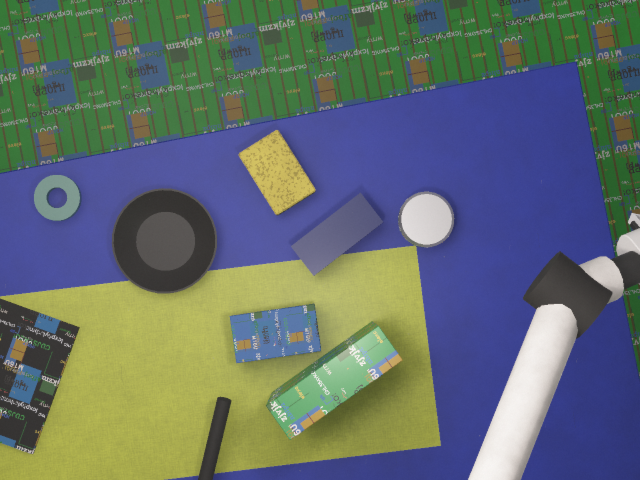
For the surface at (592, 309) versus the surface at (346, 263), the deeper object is the surface at (346, 263).
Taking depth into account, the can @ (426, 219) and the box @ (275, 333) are 0.9 feet apart.
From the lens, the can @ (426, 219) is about 8.5 feet away.
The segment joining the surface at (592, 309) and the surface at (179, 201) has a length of 2.3 feet.
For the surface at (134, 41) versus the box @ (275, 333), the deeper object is the surface at (134, 41).
